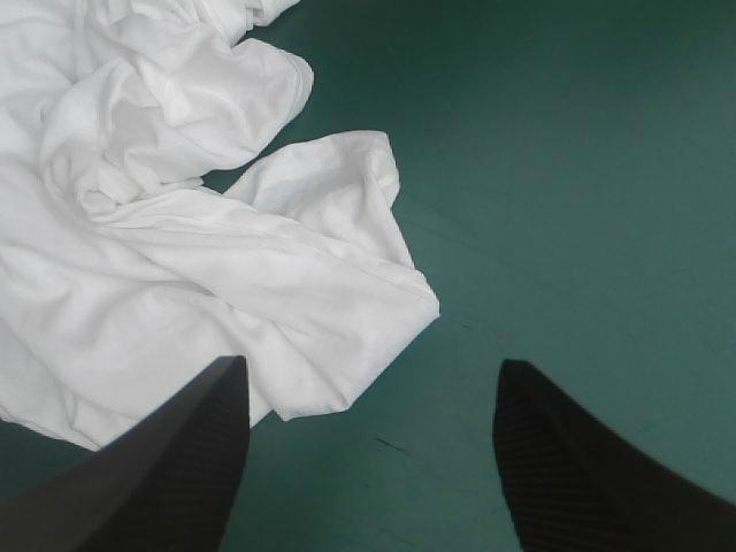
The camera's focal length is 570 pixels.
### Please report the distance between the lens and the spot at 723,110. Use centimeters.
Roughly 34.1 cm

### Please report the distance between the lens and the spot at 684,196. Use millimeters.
Roughly 335 mm

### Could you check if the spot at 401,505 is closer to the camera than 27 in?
Yes

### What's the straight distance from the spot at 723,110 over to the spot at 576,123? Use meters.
Roughly 0.089 m

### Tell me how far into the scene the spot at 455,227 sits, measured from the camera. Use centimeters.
Roughly 32.7 cm

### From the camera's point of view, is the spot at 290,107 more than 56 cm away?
No

